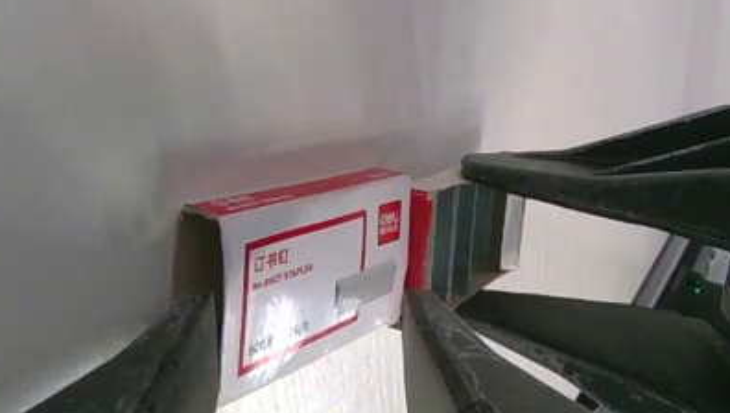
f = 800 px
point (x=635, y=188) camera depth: 18.4 cm.
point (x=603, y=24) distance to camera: 33.1 cm.
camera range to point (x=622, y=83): 37.5 cm.
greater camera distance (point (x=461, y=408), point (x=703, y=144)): Point (x=703, y=144).
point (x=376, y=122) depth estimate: 19.7 cm.
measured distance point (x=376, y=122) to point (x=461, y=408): 11.6 cm.
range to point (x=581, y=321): 21.4 cm.
